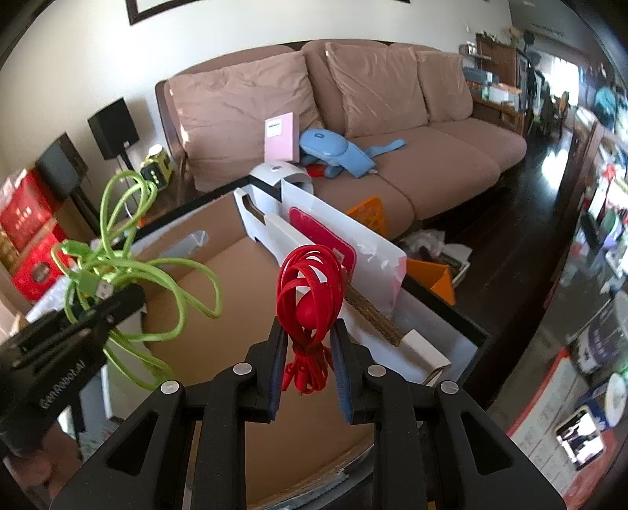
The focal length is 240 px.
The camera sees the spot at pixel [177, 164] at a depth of 66.6 centimetres.
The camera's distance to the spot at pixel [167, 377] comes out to 13.5 centimetres.
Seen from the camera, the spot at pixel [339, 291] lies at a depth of 10.0 centimetres.
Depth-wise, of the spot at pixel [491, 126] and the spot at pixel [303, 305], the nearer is the spot at pixel [303, 305].
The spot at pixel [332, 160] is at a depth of 70.6 centimetres.
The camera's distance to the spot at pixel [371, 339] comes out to 13.4 centimetres.
